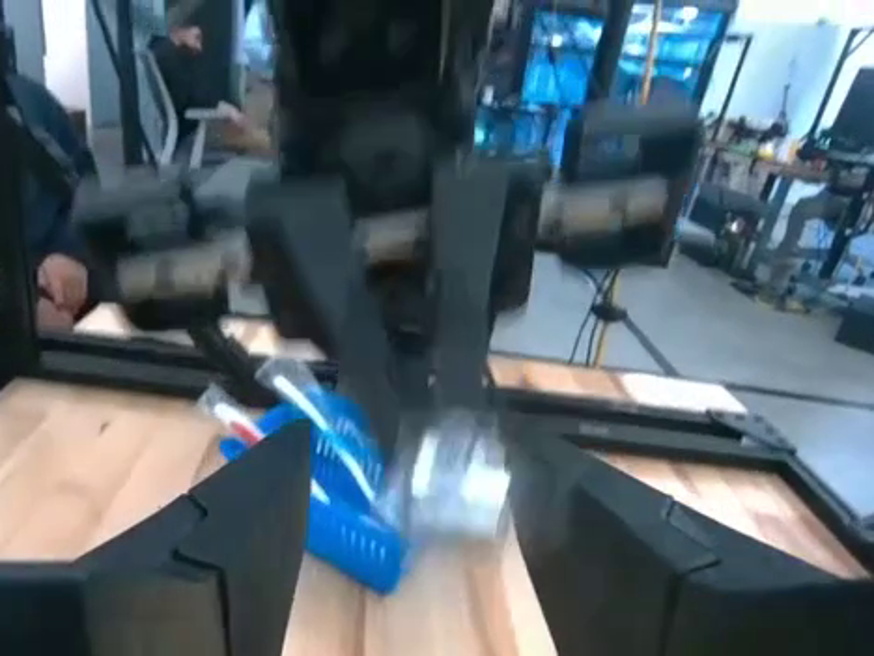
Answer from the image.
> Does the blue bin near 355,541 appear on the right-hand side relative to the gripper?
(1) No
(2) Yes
1
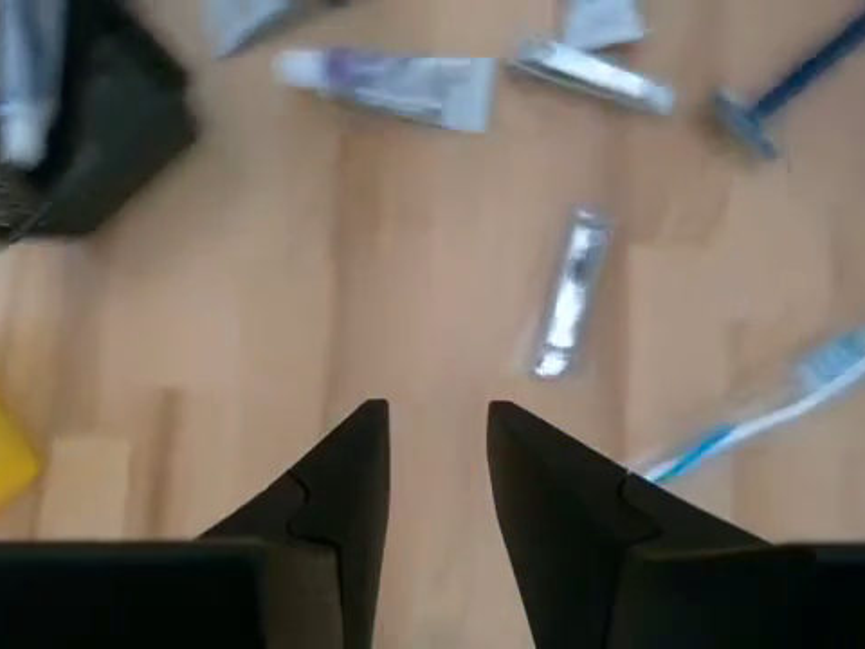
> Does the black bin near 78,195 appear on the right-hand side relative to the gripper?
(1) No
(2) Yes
1
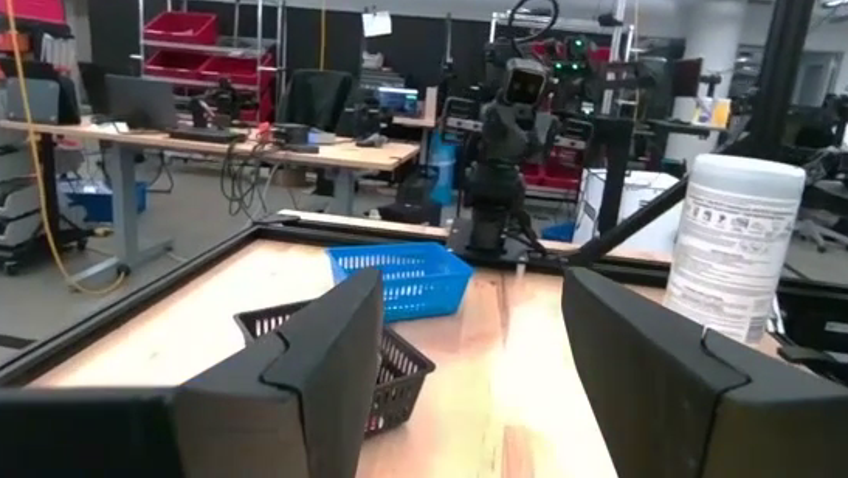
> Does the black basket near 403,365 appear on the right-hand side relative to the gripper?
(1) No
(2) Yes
1
